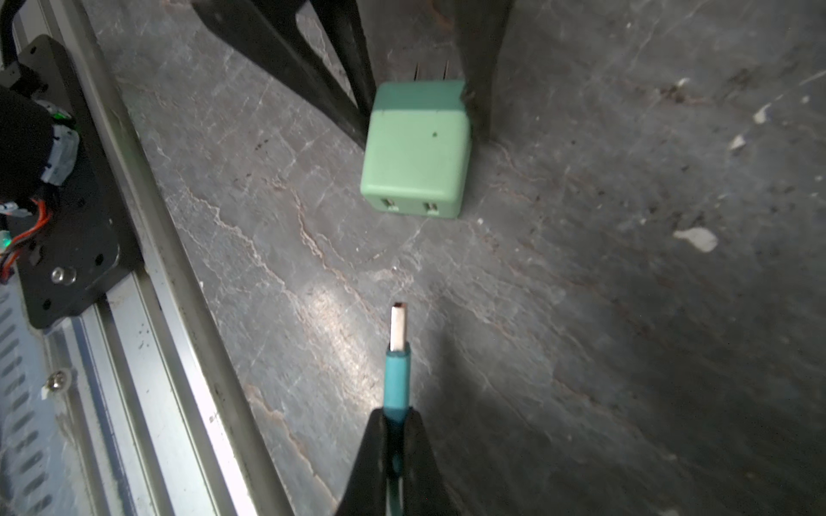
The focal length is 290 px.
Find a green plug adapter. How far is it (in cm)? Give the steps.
Position in the image: (417, 151)
Edges: (367, 138), (469, 152)
Size in pixels = √((469 − 367)² + (152 − 138)²) = 103 px
Actual size ≈ 4.0 cm
Distance = focal length × actual size ÷ size in pixels = 290 × 4.0 ÷ 103 = 11.3 cm
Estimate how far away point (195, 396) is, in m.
0.14
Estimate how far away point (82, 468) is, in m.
0.15
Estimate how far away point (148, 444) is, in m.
0.14
